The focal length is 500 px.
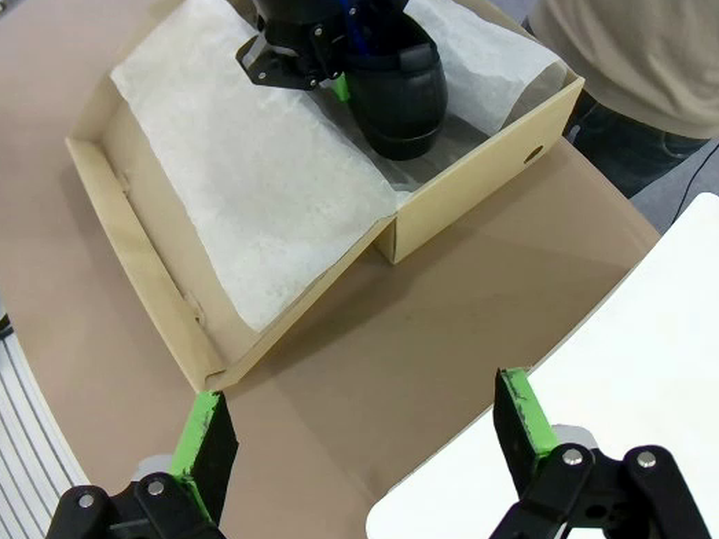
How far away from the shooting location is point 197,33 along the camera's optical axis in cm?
42.7

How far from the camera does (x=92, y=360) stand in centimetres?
43.3

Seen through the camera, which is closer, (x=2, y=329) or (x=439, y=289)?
(x=439, y=289)

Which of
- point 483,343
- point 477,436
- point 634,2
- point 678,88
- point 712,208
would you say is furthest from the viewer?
point 678,88

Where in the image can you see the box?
[480, 191]

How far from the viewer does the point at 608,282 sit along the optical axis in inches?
17.23

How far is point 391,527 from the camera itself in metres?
0.371

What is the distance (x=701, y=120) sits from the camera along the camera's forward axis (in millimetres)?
545

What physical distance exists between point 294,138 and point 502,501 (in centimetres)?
34.2

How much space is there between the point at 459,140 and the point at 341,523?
34.7 centimetres

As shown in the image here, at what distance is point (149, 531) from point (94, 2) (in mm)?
793

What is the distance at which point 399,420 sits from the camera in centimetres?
40.6

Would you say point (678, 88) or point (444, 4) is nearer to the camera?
point (444, 4)

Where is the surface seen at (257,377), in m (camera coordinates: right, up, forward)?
(-0.089, -0.095, 0.423)

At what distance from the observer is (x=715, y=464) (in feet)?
1.124

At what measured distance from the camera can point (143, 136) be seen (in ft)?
1.591

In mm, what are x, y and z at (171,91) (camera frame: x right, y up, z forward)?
(-187, 175, 446)

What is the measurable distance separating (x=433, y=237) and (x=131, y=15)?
53.1 cm
